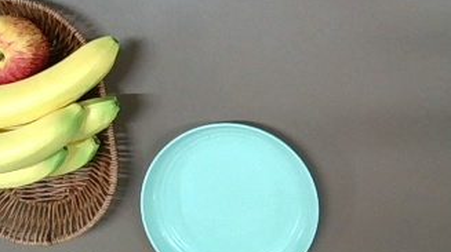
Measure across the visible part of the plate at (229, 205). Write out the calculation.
Actual span ≈ 19.9 cm
Edge pixels: (141, 207), (319, 207)
Apparent span = 319 − 141 = 178 px
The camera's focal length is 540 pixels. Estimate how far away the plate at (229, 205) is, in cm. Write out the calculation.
Distance from the camera = focal length × actual span / apparent span = 540 × 19.9 / 178 = 60.4 cm
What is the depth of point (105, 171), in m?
0.590
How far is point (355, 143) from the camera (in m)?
0.596
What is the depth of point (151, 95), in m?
0.596
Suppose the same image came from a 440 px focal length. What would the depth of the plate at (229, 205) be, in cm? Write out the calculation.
Distance from the camera = focal length × actual span / apparent span = 440 × 19.9 / 178 = 49.2 cm
